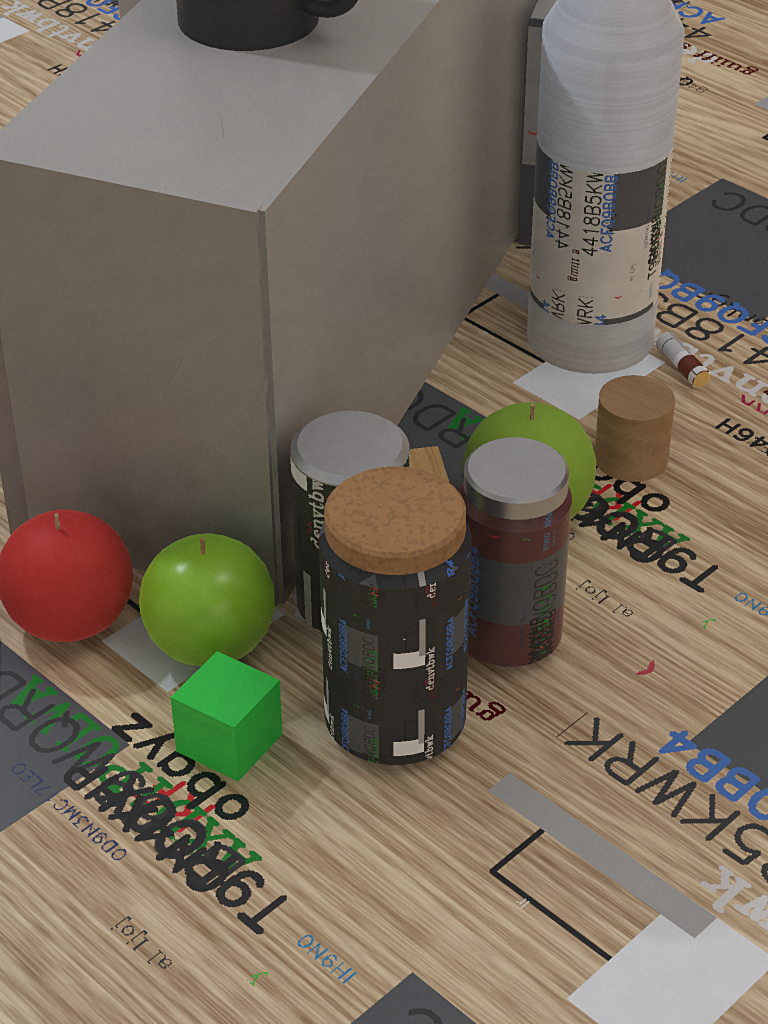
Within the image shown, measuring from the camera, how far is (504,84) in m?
1.361

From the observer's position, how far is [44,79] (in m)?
1.679

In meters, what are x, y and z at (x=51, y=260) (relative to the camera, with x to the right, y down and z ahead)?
(-0.179, -0.136, 1.074)

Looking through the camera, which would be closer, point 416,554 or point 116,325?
point 416,554

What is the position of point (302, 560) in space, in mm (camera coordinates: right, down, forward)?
(-46, 27, 1130)

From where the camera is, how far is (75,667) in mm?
1137

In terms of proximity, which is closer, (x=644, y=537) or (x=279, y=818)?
(x=279, y=818)

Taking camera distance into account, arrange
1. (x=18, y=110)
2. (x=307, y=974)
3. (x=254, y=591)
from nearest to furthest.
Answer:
(x=307, y=974) < (x=254, y=591) < (x=18, y=110)

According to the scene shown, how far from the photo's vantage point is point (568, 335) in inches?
52.69

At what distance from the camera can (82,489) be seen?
1.176 metres

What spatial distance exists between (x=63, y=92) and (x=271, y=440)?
22.4 cm

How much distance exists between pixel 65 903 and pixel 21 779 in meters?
0.091

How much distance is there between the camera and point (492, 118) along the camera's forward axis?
1.352 metres

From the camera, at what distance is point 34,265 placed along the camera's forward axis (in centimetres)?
108.1

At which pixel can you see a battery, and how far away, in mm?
[683, 360], 1343 mm

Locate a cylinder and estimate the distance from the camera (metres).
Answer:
(634,428), 1.237 metres

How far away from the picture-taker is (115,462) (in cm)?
115.2

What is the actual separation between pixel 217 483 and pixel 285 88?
0.734 ft

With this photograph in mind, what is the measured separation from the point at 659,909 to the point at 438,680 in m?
0.161
